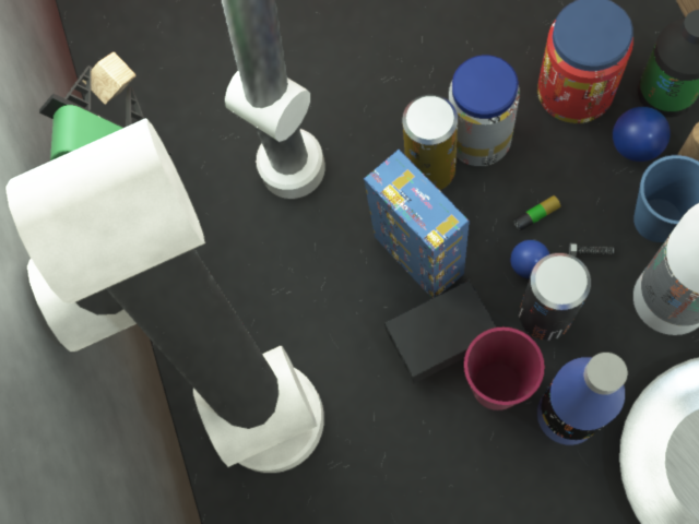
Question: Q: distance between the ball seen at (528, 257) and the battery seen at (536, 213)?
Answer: Around 2.5 inches, point to point.

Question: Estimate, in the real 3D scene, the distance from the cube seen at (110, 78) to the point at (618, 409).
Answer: They're about 21.5 inches apart.

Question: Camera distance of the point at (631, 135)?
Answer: That's 39.1 inches.

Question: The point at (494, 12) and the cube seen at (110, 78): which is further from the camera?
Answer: It would be the point at (494, 12).

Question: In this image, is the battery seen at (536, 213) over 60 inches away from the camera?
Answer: nope

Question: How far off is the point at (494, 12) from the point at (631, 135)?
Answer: It comes to 9.0 inches.

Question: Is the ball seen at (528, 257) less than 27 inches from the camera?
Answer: nope

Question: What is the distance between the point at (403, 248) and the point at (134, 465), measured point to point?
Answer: Estimated: 13.0 inches.

